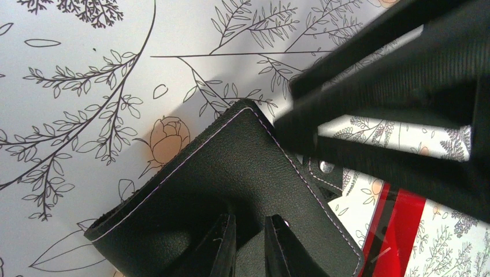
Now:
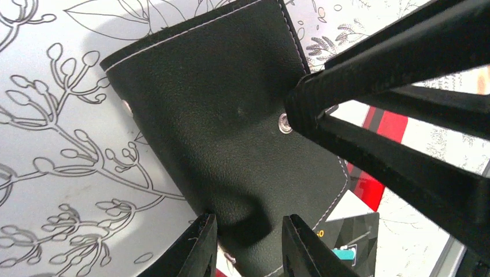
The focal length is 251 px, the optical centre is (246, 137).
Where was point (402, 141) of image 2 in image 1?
[421, 221]
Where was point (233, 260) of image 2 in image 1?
out of view
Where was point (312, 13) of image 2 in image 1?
hidden
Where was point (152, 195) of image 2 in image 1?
out of view
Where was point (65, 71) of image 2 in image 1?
out of view
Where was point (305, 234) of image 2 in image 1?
on the gripper
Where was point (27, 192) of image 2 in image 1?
out of view
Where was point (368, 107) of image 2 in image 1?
[375, 205]
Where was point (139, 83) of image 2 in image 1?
moved
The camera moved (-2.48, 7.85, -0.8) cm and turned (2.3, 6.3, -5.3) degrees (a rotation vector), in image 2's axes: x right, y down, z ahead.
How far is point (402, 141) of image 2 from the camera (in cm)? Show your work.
Match in image 1: (421, 221)
Lens distortion: small
With the camera's turn undone = (421, 221) rotated by (-2.3, -6.3, 5.3) degrees = (377, 240)
Parallax in y = 240 - 141 = 99 px
Pixels from centre = 240 - 137 = 103 px
Depth = (focal length * move down - pixels from centre * move ahead) / parallax = (251 * 7.85 - 103 * (-0.8)) / 99 = (1970.35 - (-82.4)) / 99 = 2052.75 / 99 = 20.7 cm
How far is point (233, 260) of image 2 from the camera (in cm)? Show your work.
Match in image 1: out of view, so can't triangulate
Estimated depth ~ 10.4 cm
